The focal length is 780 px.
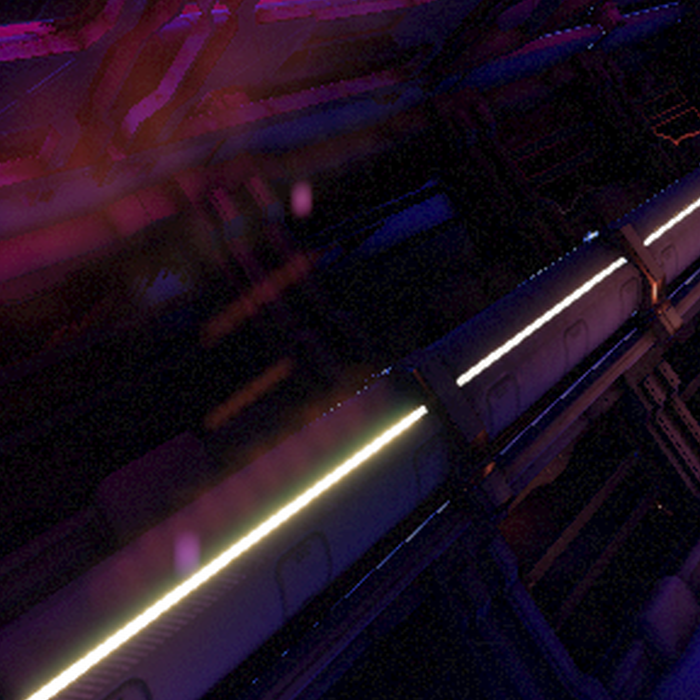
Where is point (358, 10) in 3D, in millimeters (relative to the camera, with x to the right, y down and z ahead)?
(28, -3061, 7107)

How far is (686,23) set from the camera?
1894 cm

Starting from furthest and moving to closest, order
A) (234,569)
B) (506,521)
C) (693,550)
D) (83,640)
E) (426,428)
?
1. (693,550)
2. (506,521)
3. (426,428)
4. (234,569)
5. (83,640)

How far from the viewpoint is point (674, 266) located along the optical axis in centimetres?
1228

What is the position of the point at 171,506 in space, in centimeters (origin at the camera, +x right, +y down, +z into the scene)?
(-159, 137, 662)

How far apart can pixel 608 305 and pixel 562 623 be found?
4.00 m

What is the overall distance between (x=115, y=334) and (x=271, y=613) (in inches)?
122

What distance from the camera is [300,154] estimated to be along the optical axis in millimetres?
9964

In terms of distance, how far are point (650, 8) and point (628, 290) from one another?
31.4 feet

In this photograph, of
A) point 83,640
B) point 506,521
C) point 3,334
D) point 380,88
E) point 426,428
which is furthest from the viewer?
point 506,521

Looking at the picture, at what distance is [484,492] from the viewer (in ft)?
25.6

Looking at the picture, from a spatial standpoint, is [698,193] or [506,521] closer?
[506,521]

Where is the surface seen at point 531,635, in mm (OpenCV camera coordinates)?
(1825, 2995, 8440)

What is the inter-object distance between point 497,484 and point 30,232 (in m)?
5.20

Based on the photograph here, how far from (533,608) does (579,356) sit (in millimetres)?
3127

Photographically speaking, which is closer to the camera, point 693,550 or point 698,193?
point 693,550

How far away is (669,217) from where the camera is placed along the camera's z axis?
41.5 feet

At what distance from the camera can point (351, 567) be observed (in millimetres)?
6942

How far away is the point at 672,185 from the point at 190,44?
10431 millimetres

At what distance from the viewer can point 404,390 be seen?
25.4 feet

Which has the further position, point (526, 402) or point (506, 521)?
point (506, 521)

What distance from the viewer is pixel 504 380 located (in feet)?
28.1

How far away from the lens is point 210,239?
26.6ft
